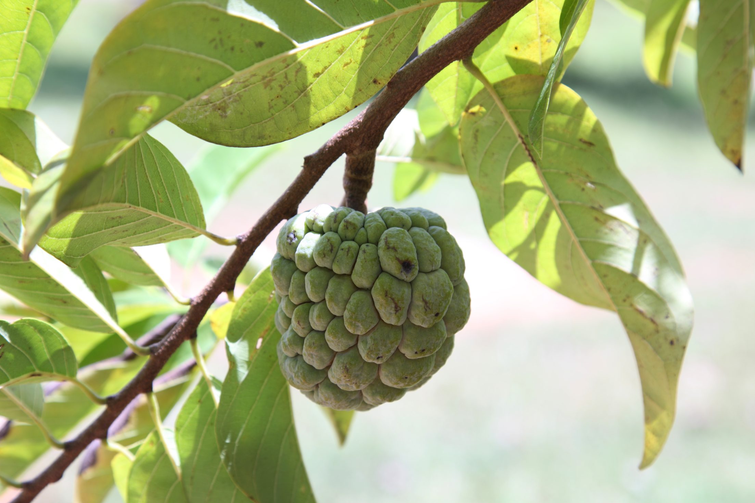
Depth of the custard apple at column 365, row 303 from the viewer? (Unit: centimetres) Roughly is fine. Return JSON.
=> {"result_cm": 30}
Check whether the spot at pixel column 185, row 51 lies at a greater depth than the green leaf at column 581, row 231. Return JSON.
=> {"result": false}
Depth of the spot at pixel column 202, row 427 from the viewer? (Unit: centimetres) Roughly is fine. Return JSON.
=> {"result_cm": 37}
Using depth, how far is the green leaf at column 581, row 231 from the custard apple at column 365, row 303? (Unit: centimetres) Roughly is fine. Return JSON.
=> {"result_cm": 10}
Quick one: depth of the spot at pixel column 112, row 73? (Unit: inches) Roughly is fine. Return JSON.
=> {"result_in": 9}
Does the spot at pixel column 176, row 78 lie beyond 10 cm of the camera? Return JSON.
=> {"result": true}
